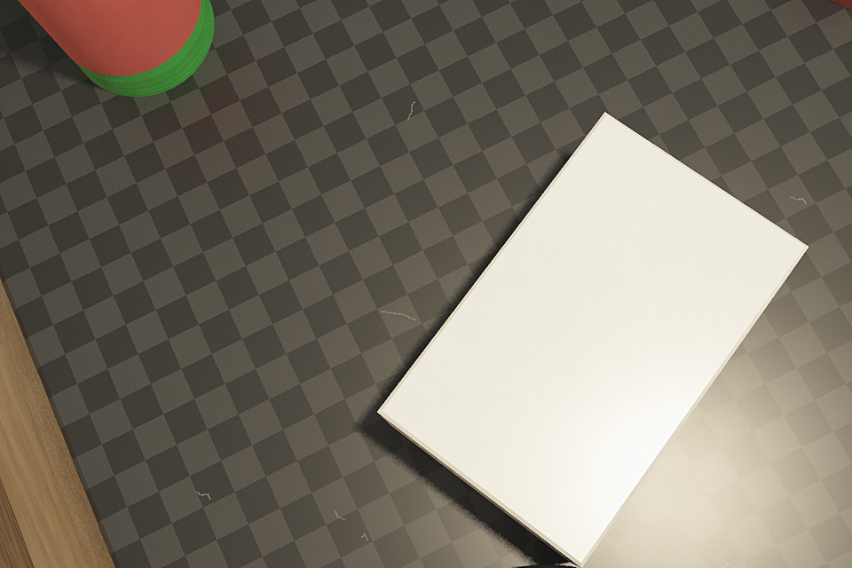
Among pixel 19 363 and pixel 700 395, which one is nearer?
pixel 700 395

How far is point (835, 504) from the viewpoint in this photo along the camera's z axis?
272 millimetres

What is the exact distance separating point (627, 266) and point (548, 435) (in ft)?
0.147

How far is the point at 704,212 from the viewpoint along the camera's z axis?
0.252 meters

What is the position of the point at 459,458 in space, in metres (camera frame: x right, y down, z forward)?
(0.008, 0.041, 0.243)

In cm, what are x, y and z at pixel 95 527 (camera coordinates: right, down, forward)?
(-31.8, 23.4, 100.3)

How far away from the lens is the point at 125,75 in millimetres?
297

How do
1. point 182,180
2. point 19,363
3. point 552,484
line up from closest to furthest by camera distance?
point 552,484
point 182,180
point 19,363

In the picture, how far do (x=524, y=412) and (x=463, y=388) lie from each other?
0.61 inches

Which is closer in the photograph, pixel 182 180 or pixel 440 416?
pixel 440 416

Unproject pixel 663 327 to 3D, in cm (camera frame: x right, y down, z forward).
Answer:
(5.6, 1.0, 24.7)

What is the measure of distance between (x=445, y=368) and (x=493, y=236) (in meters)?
0.060

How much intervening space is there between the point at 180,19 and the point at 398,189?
77 millimetres

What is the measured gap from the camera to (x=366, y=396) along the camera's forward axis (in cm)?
28.7

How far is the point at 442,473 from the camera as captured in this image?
28.1 cm

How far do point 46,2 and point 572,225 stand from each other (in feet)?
0.459

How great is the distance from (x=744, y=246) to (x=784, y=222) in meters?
0.048

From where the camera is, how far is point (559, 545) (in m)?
0.237

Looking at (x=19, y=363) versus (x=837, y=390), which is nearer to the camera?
(x=837, y=390)

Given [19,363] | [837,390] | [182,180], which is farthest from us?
[19,363]

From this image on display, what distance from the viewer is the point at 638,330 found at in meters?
0.247

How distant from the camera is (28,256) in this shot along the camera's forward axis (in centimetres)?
30.2

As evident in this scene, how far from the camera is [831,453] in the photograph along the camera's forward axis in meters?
0.275
